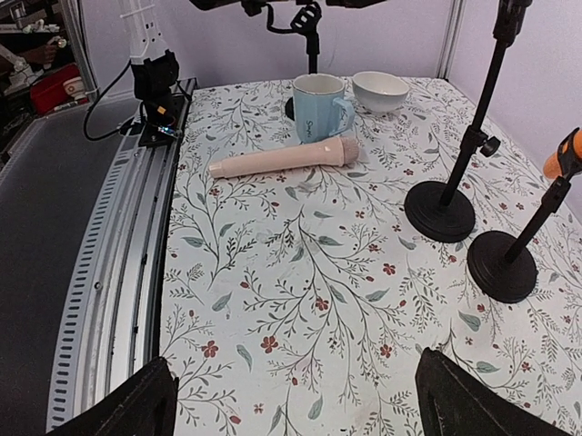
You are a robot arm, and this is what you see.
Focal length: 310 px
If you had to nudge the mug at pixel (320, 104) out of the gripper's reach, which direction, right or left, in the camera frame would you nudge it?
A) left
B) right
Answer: B) right
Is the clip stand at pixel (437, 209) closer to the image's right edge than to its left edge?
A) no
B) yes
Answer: B) yes
